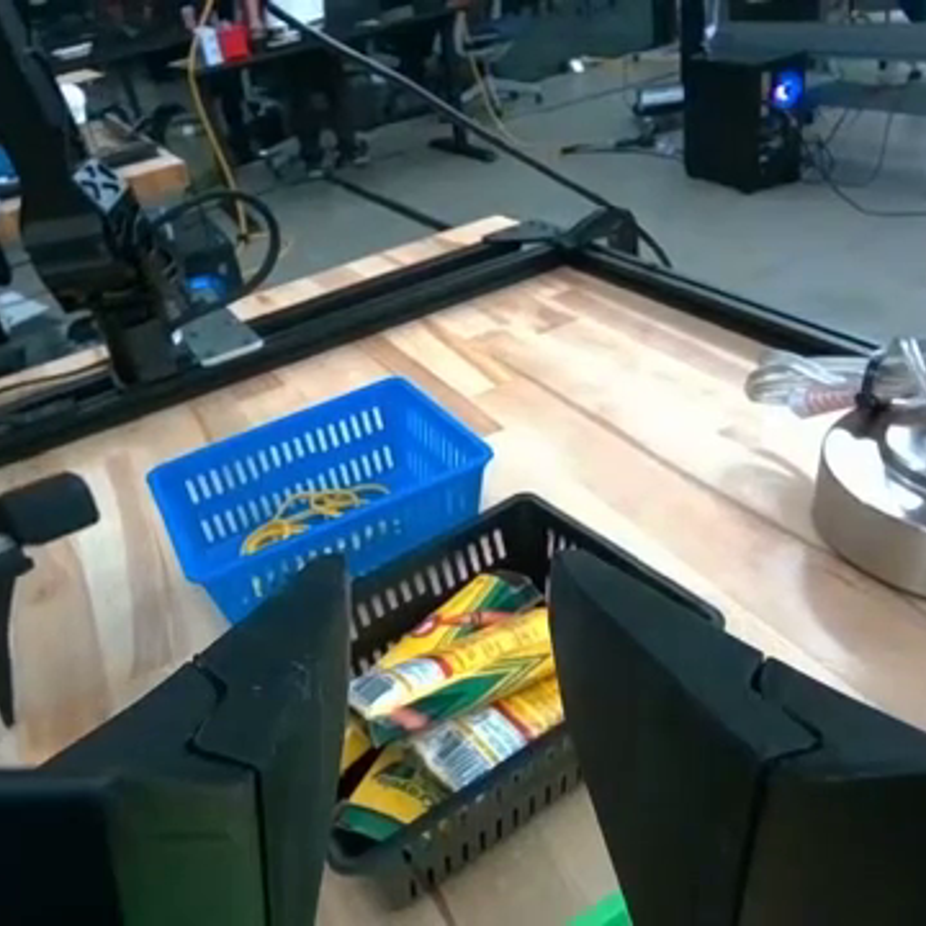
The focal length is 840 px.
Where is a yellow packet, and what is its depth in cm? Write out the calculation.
Pixel: (399, 793)
Edge pixels: (353, 829), (422, 767)
Span in the image = sqrt((422 - 353)**2 + (829 - 767)**2) = 93 px
Actual span ~ 3.1 cm
Distance from the camera = focal length * actual span / span in the image = 840 * 3.1 / 93 = 28.0 cm
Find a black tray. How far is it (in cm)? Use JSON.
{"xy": [520, 531], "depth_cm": 36.6}
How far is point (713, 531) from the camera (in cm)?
40.7
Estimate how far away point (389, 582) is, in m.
0.347
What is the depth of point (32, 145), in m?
0.526
